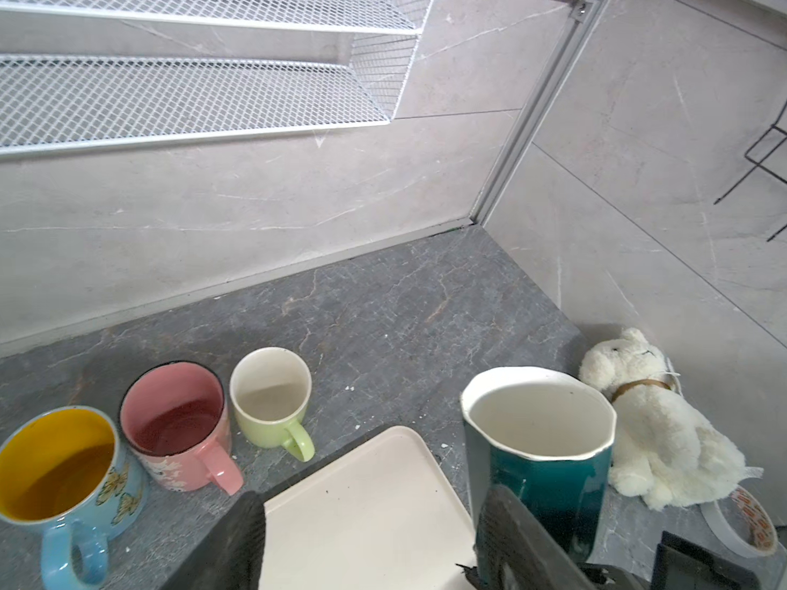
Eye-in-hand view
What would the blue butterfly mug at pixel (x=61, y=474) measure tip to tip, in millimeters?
Around 128 millimeters
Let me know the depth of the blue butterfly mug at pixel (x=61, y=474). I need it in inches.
Around 13.4 inches
